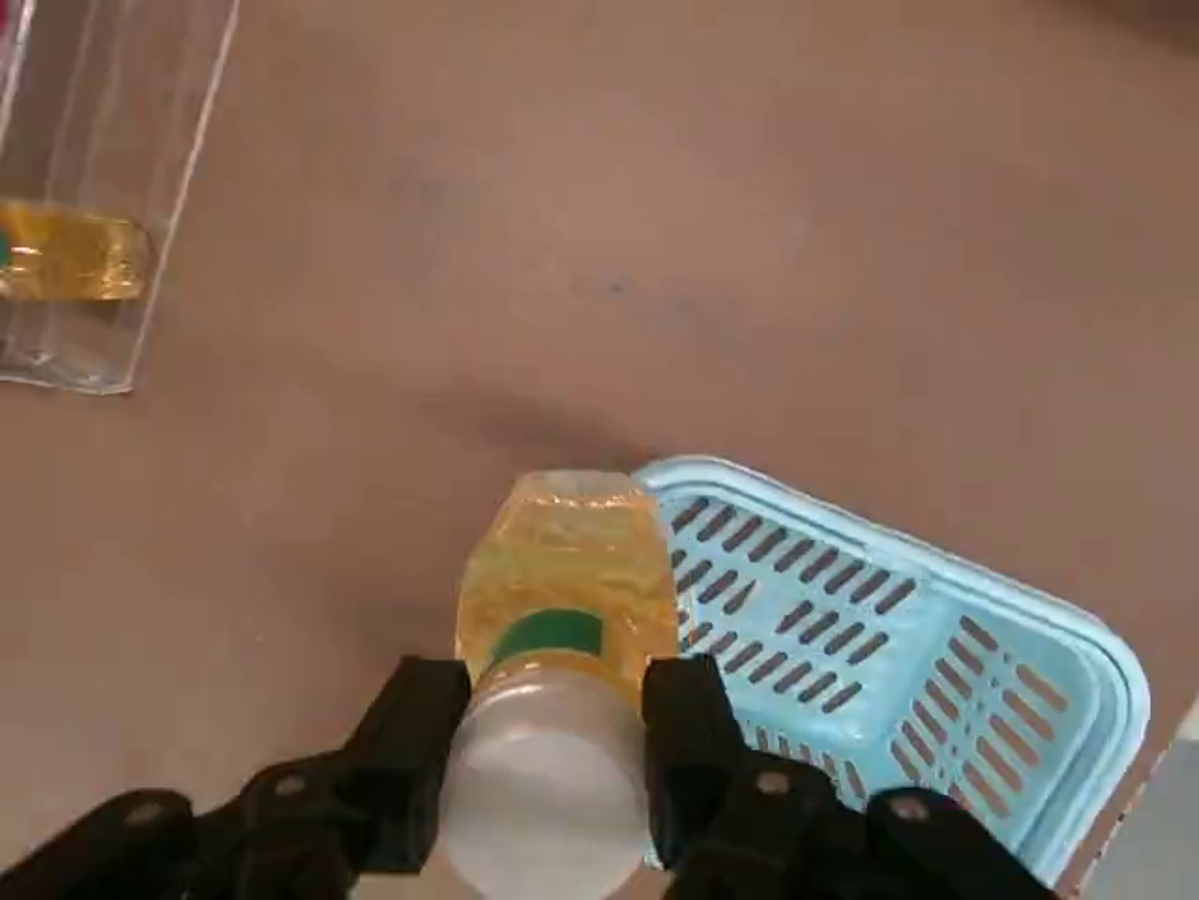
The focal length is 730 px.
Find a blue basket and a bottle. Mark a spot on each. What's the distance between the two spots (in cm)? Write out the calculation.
Blue basket: at (888, 664), depth ≈ 58.0 cm
Bottle: at (60, 252), depth ≈ 46.7 cm
Offset across the image ≈ 65.5 cm
Depth offset = 58.0 - 46.7 = 11.3 cm
Total distance = sqrt(offset across the image^2 + depth offset^2) = sqrt(65.5^2 + 11.3^2) = 66.5 cm
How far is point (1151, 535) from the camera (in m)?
0.55
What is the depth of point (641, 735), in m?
0.12
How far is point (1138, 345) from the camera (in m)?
0.53
